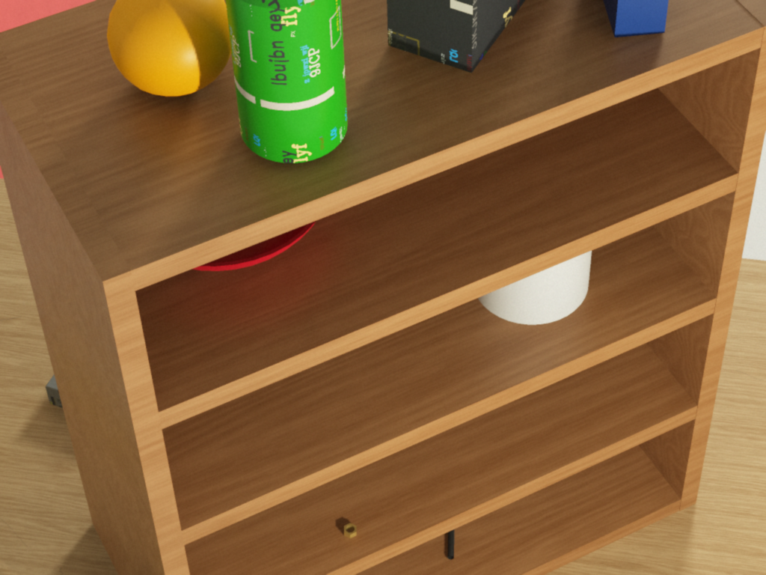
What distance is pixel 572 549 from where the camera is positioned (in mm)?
1520

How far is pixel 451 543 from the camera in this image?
152.1cm

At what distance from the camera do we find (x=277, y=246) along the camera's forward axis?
3.933 ft

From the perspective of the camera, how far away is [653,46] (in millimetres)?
1143

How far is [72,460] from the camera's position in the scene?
1.618 metres

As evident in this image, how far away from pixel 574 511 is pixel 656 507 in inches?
2.81

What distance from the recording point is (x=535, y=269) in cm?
121.4

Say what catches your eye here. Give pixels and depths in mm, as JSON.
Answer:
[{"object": "nut", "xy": [349, 527], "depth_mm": 1378}]

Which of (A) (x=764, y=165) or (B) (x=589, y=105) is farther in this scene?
(A) (x=764, y=165)

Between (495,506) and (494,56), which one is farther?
(495,506)

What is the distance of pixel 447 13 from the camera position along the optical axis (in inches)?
43.43

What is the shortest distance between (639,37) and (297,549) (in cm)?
48.5

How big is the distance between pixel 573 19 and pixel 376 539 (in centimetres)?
44.6

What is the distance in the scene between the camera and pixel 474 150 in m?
1.098

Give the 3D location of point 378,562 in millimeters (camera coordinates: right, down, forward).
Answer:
(-4, 214, 1377)

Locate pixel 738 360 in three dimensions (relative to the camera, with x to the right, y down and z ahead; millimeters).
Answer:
(337, 69, 1677)

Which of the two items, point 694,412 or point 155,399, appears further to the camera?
point 694,412

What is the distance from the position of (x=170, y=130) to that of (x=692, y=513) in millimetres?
682
